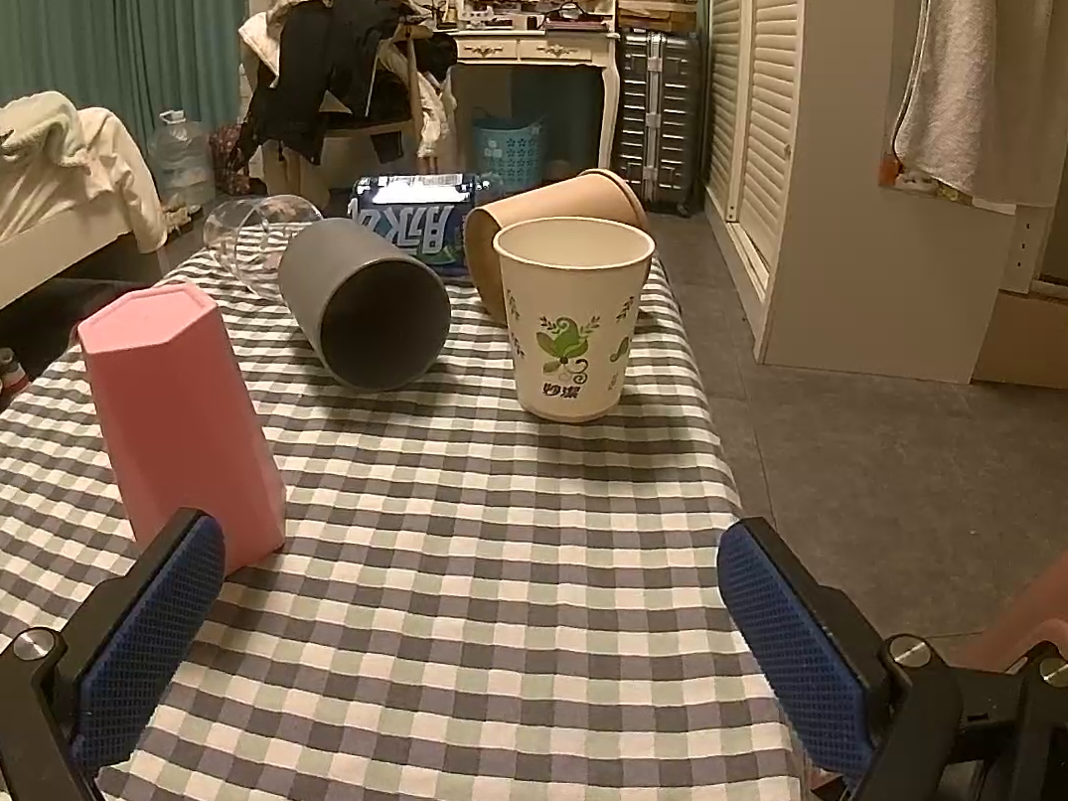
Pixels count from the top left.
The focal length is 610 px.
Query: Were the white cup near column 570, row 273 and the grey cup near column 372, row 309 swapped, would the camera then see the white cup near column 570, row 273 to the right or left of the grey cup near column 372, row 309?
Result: Left
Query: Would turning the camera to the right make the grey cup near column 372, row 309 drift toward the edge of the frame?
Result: Yes
